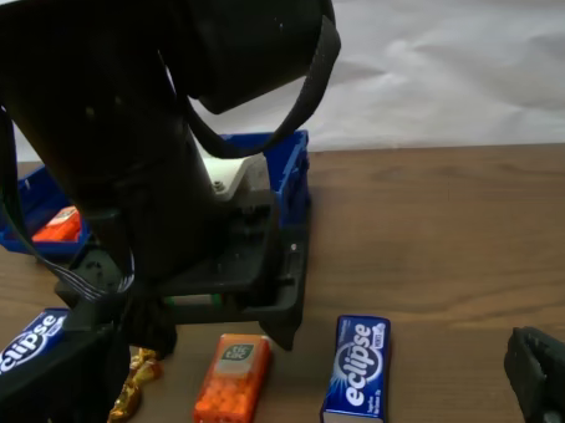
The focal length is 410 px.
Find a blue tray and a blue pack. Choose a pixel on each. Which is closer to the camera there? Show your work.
Blue tray: pixel (42, 198), depth ≈ 44.9 cm
Blue pack: pixel (355, 402), depth ≈ 24.1 cm
Comparison: 24.1 < 44.9
Closer to the camera: blue pack
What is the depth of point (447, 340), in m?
0.30
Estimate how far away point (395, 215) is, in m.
0.46
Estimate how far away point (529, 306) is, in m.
0.32
